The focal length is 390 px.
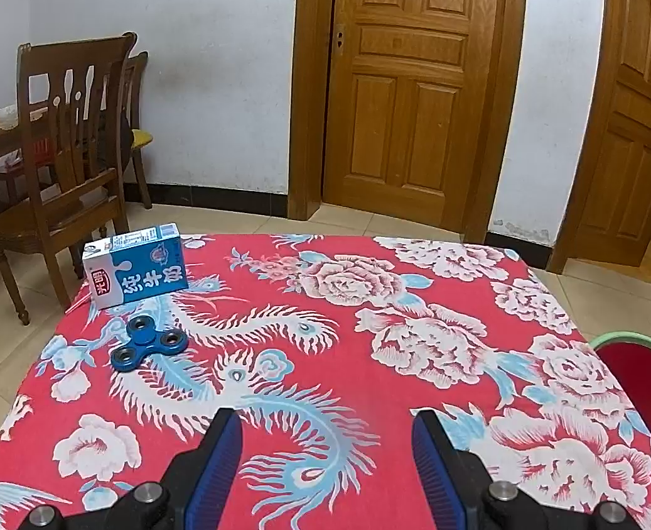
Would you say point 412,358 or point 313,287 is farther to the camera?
point 313,287

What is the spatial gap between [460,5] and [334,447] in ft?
6.431

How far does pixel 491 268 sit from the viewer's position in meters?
0.488

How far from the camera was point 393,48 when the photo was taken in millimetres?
1696

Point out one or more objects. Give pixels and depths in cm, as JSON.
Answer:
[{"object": "counter", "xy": [398, 304], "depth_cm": 39.8}, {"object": "blue fidget spinner", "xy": [149, 343], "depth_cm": 31.1}]

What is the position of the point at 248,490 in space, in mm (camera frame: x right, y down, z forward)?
(-49, 140, 209)

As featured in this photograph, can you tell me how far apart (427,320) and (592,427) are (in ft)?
0.636

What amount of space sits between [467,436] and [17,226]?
4.170ft

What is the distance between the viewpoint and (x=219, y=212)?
2067mm

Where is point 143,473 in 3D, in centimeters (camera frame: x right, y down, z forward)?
(-12.5, 13.5, 21.1)

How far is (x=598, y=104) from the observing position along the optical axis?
51.15 inches

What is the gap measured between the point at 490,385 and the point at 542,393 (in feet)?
0.168

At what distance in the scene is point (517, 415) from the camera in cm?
26.6

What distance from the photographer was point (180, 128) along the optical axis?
1.922m

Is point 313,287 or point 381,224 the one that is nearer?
point 313,287

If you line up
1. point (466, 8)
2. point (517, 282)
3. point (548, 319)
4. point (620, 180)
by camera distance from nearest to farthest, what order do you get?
point (548, 319) < point (517, 282) < point (466, 8) < point (620, 180)

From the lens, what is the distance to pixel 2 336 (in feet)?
3.605

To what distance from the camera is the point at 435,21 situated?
1557 millimetres
